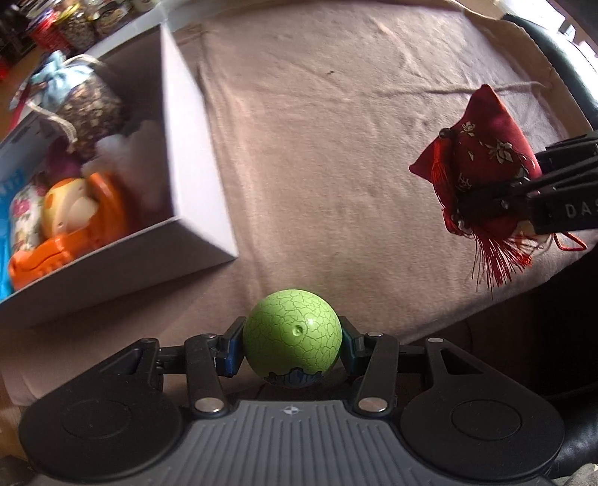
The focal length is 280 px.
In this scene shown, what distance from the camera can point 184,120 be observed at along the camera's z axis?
162mm

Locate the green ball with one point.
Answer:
[292, 338]

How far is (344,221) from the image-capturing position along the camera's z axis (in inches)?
9.64

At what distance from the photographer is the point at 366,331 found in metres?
0.234

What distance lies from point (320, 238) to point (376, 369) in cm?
17.5

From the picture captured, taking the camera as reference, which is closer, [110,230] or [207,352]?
[207,352]

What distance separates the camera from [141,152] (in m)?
0.167

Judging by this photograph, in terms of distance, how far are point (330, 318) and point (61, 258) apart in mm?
195

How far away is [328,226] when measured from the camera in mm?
245

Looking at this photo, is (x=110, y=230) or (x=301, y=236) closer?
(x=110, y=230)

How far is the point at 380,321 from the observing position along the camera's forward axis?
9.23 inches

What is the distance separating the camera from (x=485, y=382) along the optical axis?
0.061 metres

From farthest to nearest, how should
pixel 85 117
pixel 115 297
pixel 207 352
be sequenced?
pixel 115 297 > pixel 85 117 > pixel 207 352

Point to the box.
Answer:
[194, 142]

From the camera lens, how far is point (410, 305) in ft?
0.767

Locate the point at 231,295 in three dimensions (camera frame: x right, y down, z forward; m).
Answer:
(-0.054, 0.027, 0.242)

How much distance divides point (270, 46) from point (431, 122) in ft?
0.712

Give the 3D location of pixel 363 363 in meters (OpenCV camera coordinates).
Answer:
(0.028, 0.039, 0.103)

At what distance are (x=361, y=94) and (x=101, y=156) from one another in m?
0.263
